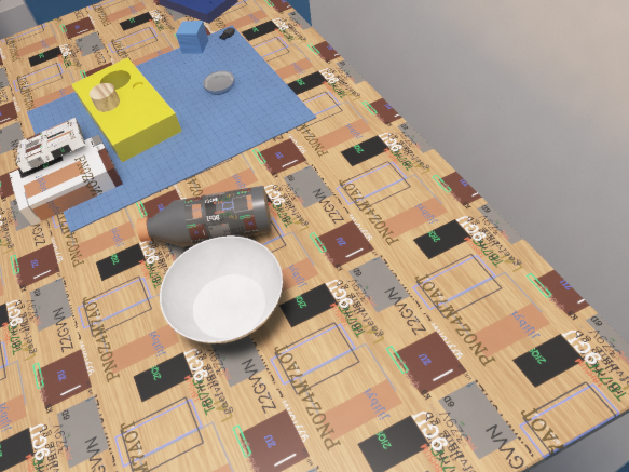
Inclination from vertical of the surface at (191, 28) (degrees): 88°
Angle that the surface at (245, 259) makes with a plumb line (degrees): 33°
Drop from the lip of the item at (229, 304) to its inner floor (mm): 42 millimetres
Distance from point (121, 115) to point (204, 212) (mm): 273 millimetres
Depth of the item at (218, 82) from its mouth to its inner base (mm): 9 millimetres
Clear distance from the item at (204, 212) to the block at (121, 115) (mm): 155 millimetres
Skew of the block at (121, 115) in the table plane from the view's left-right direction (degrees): 56°
